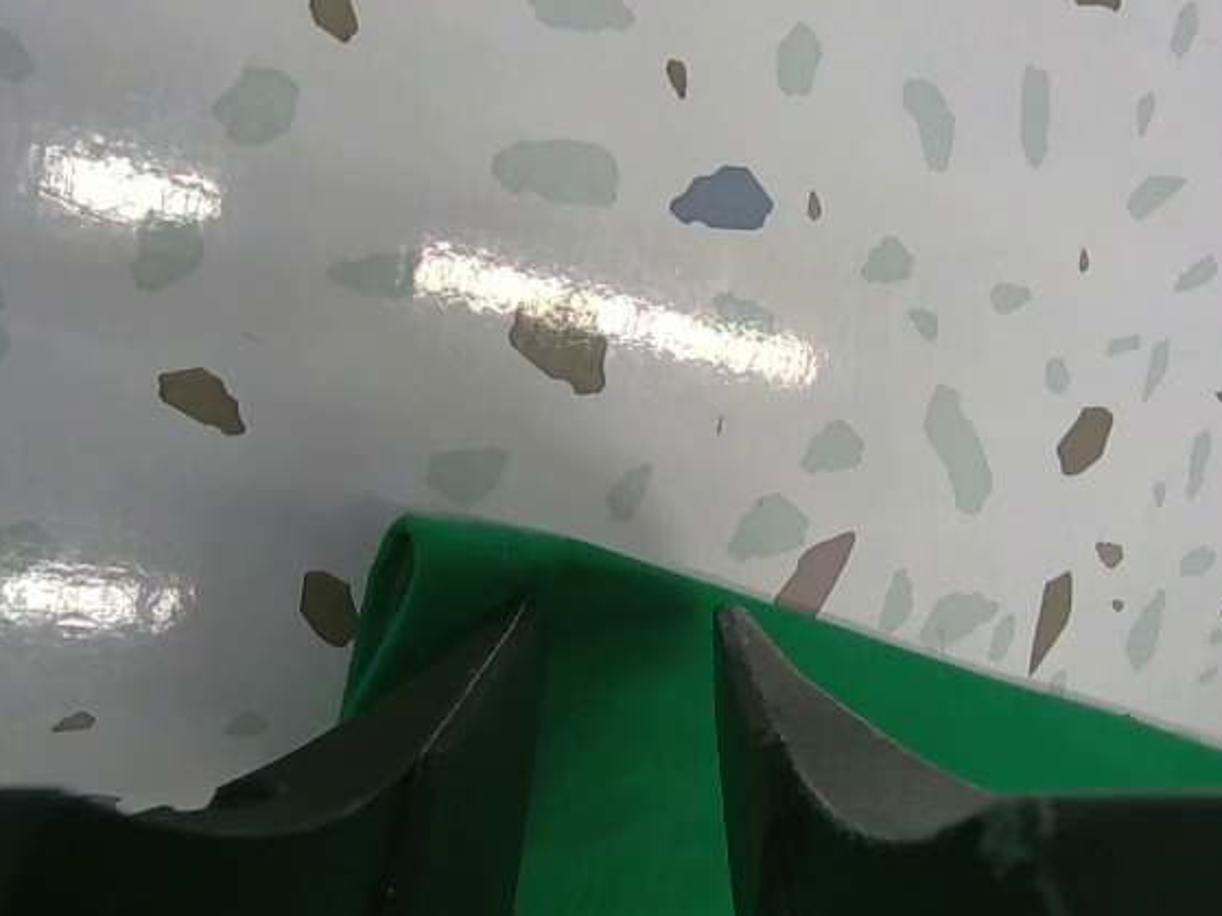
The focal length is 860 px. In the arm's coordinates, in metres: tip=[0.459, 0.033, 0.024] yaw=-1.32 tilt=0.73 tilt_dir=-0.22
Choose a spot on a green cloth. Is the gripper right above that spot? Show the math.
Green cloth: pixel (621, 886)
Going straight down, the gripper lands at: (613, 608)
Gap right in the picture ≈ 0.001 m
Gap up in the picture ≈ -0.059 m
Picture right, in the arm's axes = (cos(yaw), sin(yaw)) = (cos(-1.32), sin(-1.32)) = (0.248, -0.969)
Picture up, in the arm's axes = (-sin(yaw), cos(yaw)) = (0.969, 0.248)
Move = gap right · picture right + gap up · picture up = 0.001 · (0.248, -0.969) + (-0.059) · (0.969, 0.248) = (-0.057, -0.016) m
New position = tip + move = (0.459, 0.033) + (-0.057, -0.016) = (0.402, 0.017) m
Distance to move = √((-0.057)² + (-0.016)²) = 0.059 m
Lined up (within 0.02 m)? 0.059 ≥ 0.02, so no
